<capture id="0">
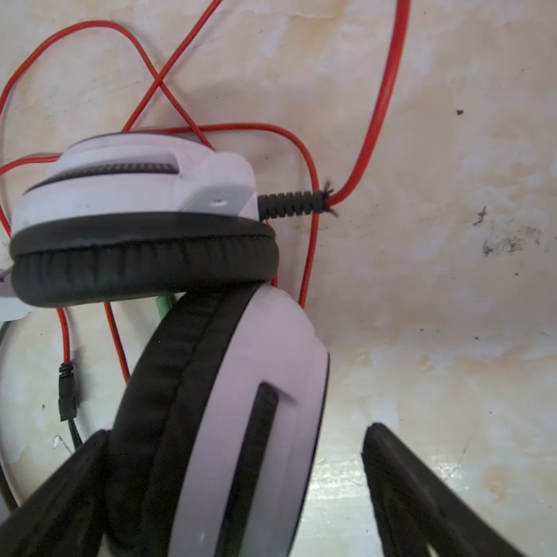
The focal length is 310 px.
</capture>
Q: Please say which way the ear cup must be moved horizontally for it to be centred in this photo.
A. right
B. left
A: A. right
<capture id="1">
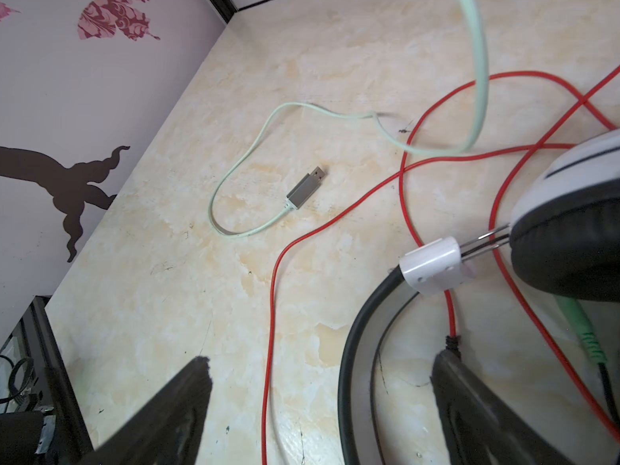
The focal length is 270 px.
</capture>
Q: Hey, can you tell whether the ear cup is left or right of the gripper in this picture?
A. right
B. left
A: A. right
